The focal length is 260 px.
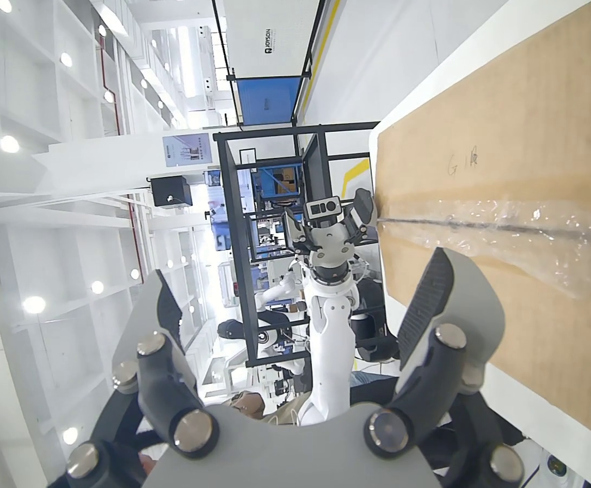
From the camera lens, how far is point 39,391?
2758mm

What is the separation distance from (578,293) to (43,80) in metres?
5.004

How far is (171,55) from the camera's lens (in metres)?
5.073

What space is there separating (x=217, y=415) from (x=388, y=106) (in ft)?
6.694

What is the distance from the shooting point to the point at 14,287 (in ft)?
8.801

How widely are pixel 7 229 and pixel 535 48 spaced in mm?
4086

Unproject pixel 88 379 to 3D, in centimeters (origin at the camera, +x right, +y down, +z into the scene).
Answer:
(-269.1, 177.1, 339.0)

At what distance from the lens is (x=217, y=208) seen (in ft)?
12.596

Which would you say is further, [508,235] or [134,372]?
[508,235]

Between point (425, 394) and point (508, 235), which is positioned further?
point (508, 235)

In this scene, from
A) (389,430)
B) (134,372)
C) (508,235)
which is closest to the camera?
(389,430)

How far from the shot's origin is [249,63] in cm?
289.9

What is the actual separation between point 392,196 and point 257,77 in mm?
3462

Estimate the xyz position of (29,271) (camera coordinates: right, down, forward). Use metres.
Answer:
(-2.972, 0.316, 2.869)

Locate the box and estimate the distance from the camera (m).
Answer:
(535,169), 0.156 m

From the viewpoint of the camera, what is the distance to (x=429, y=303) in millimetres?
86

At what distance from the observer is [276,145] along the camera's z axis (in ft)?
12.055

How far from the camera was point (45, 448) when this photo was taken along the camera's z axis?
2.664 m
